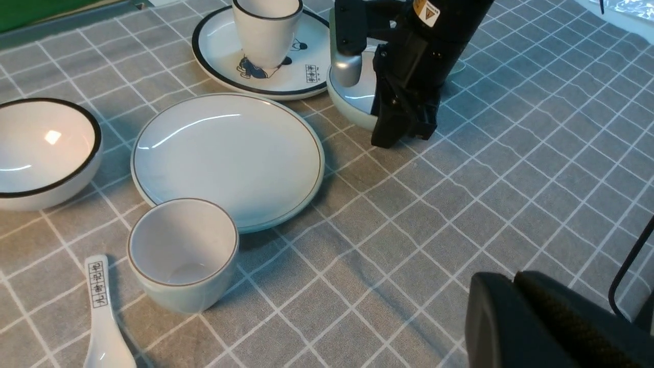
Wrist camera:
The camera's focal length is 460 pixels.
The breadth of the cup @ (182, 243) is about 7 cm.
